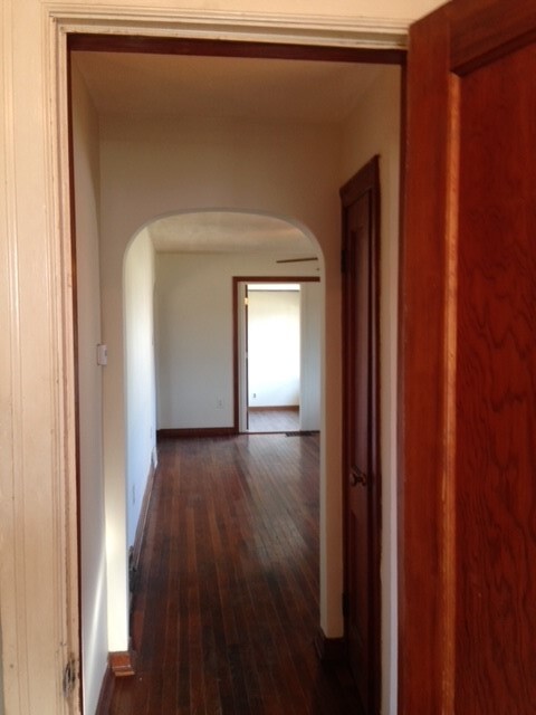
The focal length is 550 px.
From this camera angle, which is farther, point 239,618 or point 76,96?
point 239,618

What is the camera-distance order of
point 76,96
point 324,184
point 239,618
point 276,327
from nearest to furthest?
point 76,96, point 324,184, point 239,618, point 276,327

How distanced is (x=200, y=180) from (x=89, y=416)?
1149mm

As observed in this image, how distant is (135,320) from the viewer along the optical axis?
4023 millimetres

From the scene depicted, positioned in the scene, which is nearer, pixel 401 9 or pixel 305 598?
pixel 401 9

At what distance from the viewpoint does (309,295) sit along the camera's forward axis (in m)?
7.68

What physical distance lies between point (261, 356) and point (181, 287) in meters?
3.31

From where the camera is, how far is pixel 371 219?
205 cm

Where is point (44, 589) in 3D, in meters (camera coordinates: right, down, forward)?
(-0.41, 0.42, 0.99)

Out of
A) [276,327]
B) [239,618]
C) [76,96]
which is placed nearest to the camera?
[76,96]

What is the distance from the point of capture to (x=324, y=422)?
258cm

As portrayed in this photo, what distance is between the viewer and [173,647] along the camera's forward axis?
2.78 meters

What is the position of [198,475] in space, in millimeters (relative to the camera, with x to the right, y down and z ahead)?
(-732, 1236, 5723)

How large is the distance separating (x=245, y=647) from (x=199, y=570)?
0.88 metres

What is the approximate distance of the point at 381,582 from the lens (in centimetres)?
202

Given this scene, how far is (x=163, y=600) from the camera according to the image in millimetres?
3211

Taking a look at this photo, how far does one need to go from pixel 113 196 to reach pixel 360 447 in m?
1.52

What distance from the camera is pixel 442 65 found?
92 centimetres

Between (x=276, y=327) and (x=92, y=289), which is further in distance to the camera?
(x=276, y=327)

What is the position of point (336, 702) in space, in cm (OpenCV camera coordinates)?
(30, 150, 237)

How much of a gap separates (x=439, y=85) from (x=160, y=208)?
1695mm

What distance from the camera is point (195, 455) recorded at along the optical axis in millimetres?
6523

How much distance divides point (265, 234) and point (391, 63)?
14.9 ft
